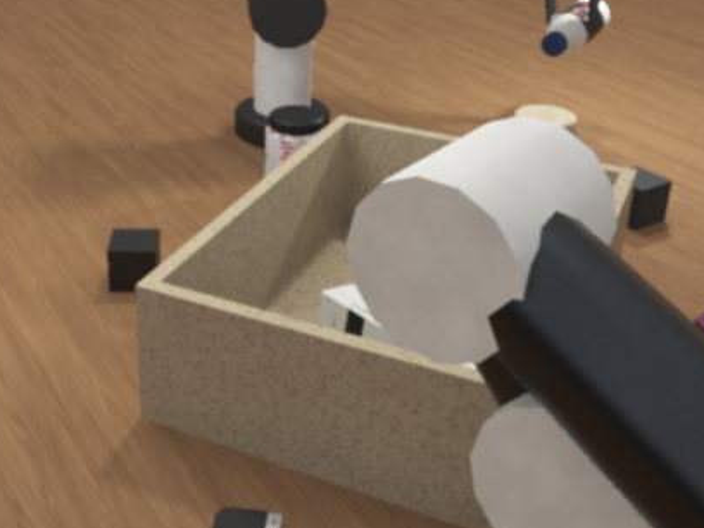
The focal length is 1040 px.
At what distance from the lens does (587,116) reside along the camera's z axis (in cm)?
146.5

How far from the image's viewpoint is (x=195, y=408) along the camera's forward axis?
79.1 centimetres

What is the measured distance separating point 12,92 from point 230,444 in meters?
0.851

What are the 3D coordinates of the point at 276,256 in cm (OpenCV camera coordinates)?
(-7.1, -0.7, 97.7)

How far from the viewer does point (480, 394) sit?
687 mm

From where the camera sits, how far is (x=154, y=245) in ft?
3.180

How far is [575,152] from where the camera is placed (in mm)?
556

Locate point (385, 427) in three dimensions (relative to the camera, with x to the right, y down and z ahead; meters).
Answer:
(0.022, 0.111, 0.729)

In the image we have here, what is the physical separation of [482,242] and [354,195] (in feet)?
2.044

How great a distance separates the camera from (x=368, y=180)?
109.7 cm

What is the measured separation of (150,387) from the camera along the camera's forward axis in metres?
0.800

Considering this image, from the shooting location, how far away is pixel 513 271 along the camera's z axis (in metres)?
0.491
